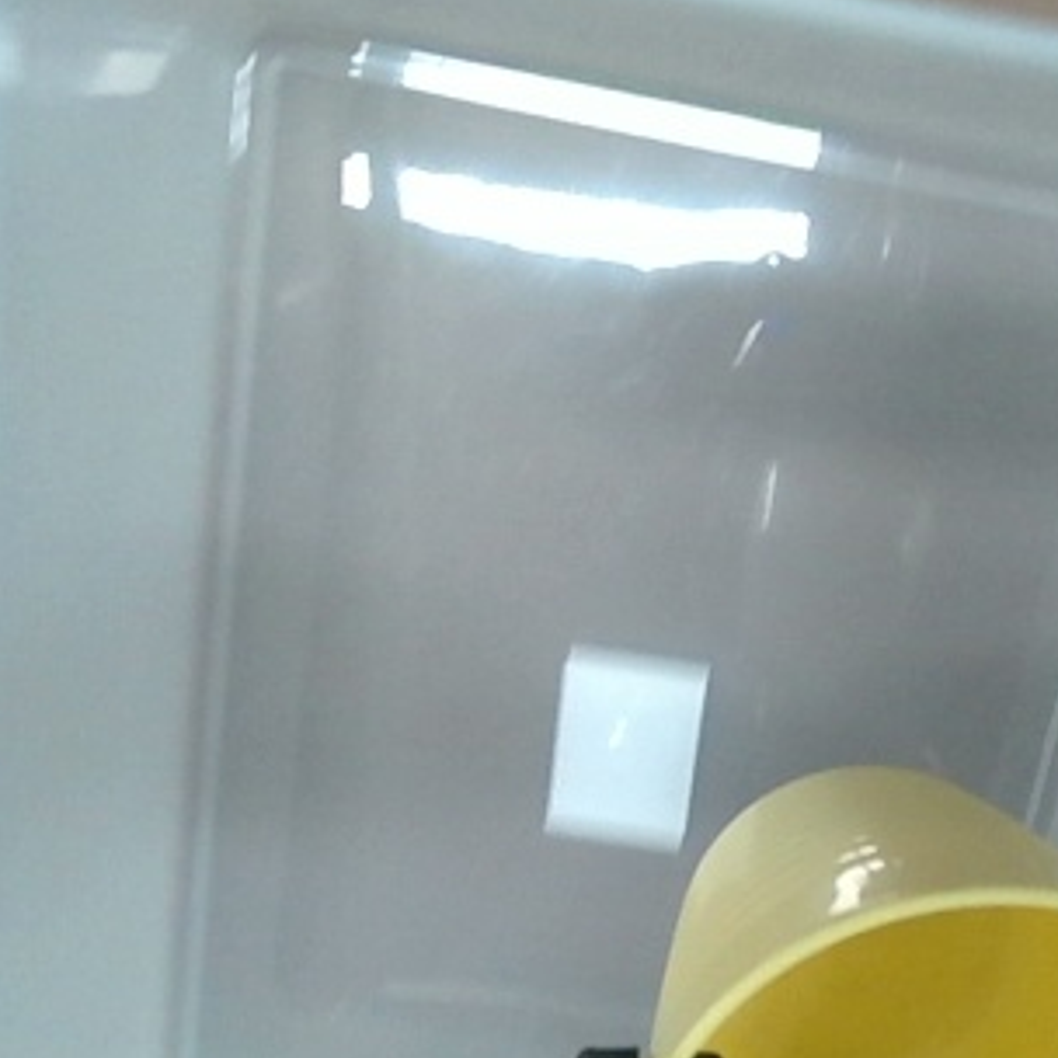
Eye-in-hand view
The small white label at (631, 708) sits 13 in from the camera.
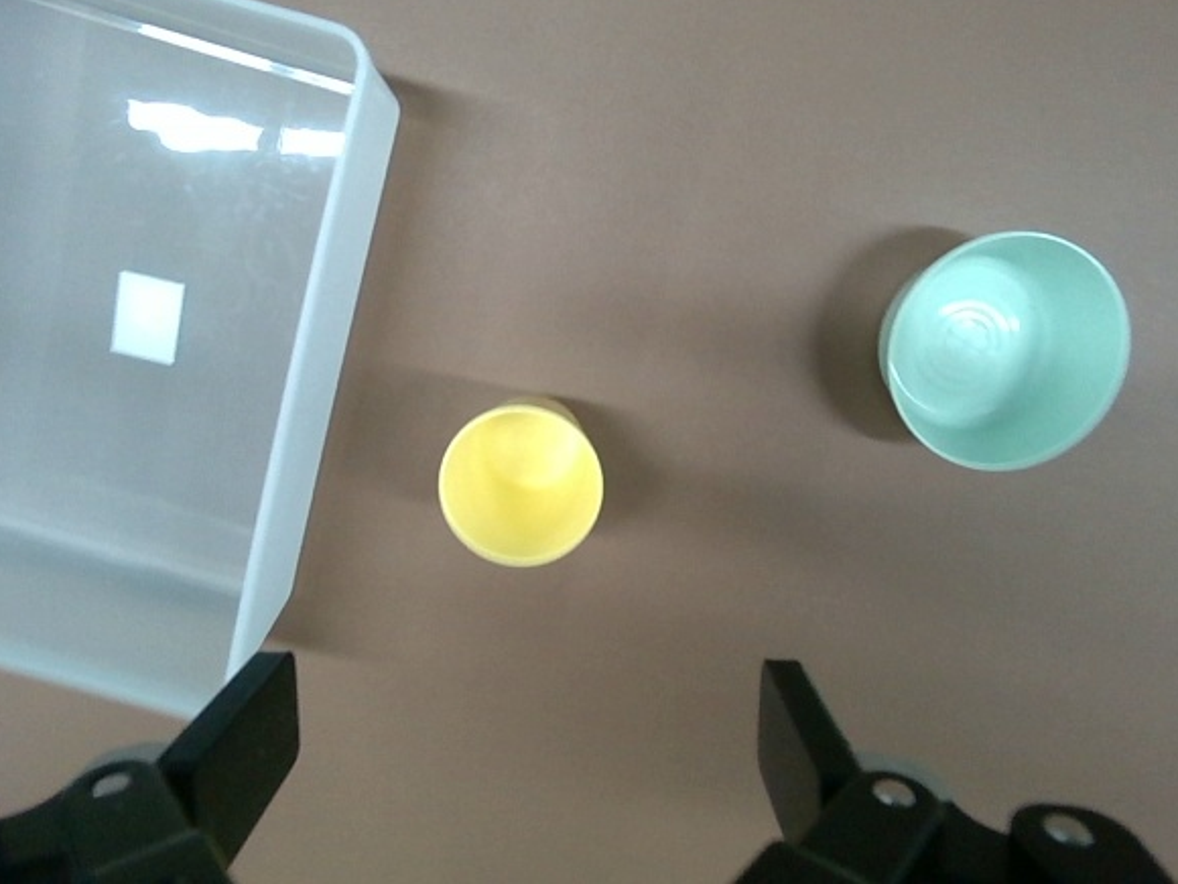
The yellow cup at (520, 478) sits 18 in from the camera.
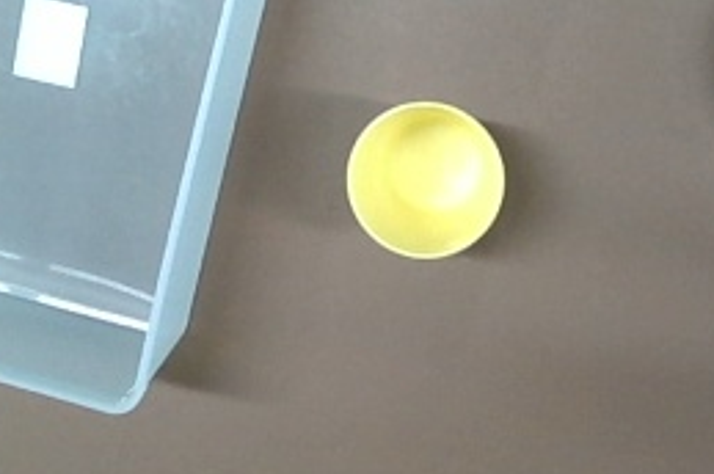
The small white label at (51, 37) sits 23 in from the camera.
